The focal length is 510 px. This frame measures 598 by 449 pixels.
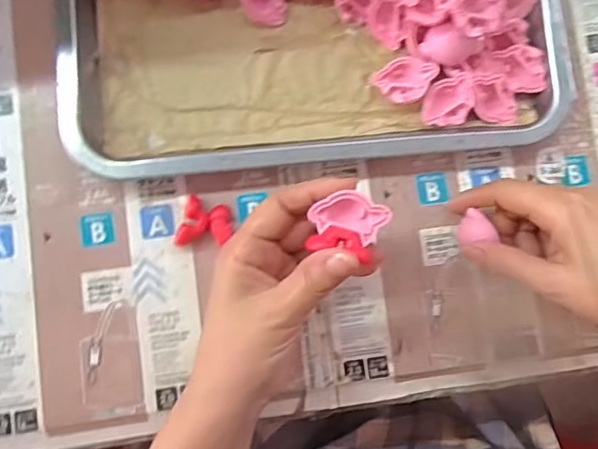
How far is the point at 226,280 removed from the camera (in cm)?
25.7

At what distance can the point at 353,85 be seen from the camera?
328 mm

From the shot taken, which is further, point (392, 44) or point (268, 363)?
point (392, 44)

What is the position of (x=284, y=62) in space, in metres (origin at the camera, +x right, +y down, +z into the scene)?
(-0.009, -0.105, 0.328)

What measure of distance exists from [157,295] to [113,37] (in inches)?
6.45

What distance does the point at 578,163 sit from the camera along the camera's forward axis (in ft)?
1.078

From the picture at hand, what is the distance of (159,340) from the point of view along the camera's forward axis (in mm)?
319

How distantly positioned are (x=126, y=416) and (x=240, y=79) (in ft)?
0.713

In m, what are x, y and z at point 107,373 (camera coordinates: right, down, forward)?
(-0.114, 0.088, 0.317)

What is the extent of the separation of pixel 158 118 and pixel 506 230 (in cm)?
22.7

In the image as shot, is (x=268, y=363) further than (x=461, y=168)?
No

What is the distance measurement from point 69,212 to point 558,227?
0.281 m

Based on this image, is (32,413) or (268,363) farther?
(32,413)

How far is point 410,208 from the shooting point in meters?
0.326

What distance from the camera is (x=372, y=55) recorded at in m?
0.332

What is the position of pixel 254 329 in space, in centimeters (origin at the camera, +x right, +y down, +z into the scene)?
(-2.1, 5.0, 25.0)

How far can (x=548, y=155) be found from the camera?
12.98 inches

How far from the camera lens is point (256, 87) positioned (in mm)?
326

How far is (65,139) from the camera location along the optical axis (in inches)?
11.93

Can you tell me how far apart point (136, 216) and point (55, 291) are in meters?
0.065

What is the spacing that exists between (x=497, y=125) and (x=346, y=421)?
0.249m
